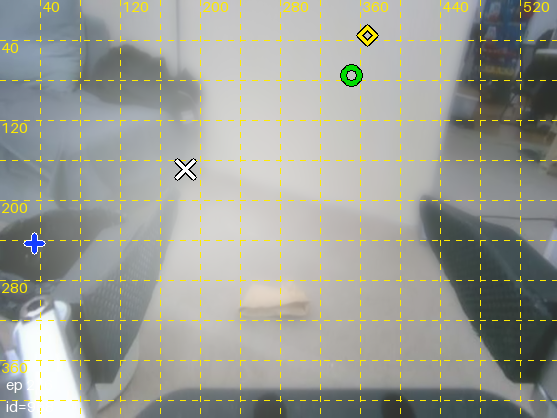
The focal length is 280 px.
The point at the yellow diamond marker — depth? Approx. 1.24m
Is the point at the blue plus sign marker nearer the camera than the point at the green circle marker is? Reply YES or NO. YES
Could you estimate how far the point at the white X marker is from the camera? Approx. 1.52m
